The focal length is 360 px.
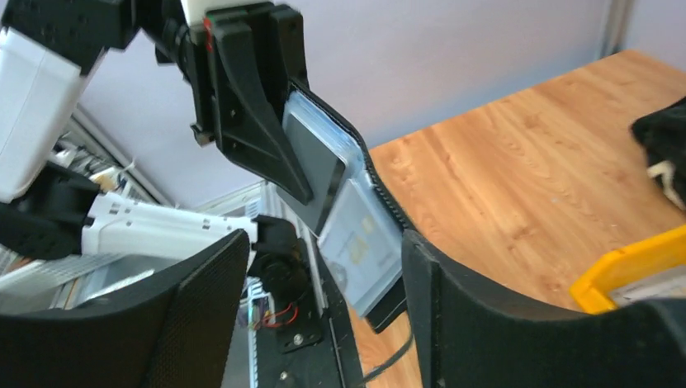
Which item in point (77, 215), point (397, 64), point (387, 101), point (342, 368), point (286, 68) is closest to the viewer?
point (286, 68)

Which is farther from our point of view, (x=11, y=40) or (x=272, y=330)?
(x=272, y=330)

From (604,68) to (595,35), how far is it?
79mm

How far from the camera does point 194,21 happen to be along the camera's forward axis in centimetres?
20.7

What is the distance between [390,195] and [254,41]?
13.2 cm

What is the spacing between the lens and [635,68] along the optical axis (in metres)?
0.686

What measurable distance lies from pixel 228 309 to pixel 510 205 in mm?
545

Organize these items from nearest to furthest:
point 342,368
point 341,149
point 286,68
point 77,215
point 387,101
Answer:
point 341,149 → point 286,68 → point 77,215 → point 342,368 → point 387,101

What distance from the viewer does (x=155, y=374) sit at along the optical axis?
0.072 meters

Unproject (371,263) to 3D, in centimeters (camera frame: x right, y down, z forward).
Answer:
(1.7, 4.0, 20.7)

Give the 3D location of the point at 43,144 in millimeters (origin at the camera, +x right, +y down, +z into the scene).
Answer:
(-267, -44, 310)

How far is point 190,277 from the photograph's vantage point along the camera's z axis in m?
0.091

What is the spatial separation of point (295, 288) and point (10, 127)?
1.217 ft

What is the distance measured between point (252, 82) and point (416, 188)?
479 mm

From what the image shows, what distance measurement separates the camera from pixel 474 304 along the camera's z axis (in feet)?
0.243

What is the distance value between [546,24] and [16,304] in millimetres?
1273

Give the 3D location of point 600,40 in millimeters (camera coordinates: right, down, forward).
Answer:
(541, -324, 744)

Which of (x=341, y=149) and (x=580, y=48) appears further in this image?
(x=580, y=48)

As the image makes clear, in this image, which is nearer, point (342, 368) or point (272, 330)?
point (342, 368)

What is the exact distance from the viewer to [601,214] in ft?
1.677

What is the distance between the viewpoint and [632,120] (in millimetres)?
606

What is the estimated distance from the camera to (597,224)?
503mm

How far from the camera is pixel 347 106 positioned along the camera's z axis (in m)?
0.728
